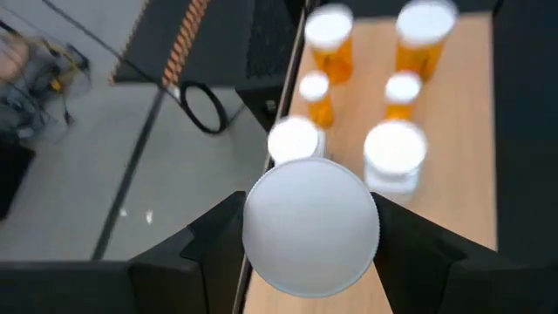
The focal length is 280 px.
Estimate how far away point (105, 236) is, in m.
1.438
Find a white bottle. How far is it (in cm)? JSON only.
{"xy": [396, 139], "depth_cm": 18.7}
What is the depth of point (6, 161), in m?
1.750
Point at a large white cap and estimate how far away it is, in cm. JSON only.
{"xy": [310, 229], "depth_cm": 8.9}
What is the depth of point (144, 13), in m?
2.034
